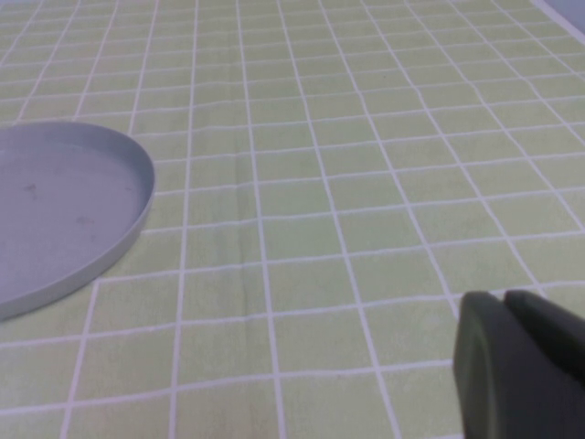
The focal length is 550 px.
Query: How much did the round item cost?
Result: I can't tell its price from the photo.
Query: The grey-blue plate @ (55,211) is how far from the spot at (40,58)? Roughly is fine.
Result: The distance is about 12 in.
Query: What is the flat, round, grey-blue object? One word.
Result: Plate
Query: What's the depth of the spot at (164,326) in this frame? Roughly is fine.
Result: Around 12 in.
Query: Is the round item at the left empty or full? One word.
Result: Empty
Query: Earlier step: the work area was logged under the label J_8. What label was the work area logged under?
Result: The work area was logged under the label J_8.
Query: The spot at (404,100) and the spot at (87,253): distance? Roughly is fine.
Result: It comes to 12 in.
